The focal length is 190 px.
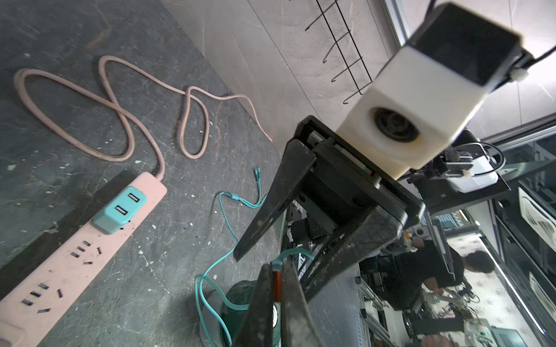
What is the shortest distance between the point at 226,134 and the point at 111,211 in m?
0.344

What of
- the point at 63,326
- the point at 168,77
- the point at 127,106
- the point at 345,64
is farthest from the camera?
the point at 345,64

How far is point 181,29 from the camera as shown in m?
0.543

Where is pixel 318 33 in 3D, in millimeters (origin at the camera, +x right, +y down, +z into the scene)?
(117, -353, 552)

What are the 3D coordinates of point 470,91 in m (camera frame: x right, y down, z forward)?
(0.056, -0.020, 0.057)

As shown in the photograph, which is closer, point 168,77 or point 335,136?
point 335,136

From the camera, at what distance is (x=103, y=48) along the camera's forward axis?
34.0 centimetres

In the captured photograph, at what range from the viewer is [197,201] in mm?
373

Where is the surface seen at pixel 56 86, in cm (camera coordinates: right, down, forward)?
(-30.3, -10.2, 26.5)

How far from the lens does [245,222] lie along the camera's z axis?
1.492 feet

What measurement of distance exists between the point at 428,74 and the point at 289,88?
2.079 feet

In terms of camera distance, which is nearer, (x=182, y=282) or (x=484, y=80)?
(x=484, y=80)

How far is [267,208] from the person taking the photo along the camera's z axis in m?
0.123

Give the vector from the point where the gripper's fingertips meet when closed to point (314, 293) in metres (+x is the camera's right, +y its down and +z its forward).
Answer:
(0.021, 0.017, 0.014)

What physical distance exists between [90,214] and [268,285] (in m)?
0.284

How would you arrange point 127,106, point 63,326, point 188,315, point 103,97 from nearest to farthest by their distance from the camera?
point 63,326
point 188,315
point 103,97
point 127,106

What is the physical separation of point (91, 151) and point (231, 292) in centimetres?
26.8

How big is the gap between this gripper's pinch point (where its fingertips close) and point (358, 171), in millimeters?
75

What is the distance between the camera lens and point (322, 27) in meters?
0.543

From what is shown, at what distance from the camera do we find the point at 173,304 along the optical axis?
278 mm

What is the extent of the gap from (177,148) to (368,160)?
363mm

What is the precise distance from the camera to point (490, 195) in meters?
0.326

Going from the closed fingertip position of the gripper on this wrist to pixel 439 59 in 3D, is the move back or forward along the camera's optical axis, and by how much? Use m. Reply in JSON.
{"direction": "back", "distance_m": 0.035}

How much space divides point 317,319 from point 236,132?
1.747ft

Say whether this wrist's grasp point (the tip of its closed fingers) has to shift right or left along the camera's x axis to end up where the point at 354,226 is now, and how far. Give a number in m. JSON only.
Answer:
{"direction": "right", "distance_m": 0.045}

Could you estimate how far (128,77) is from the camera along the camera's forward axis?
35.6 centimetres
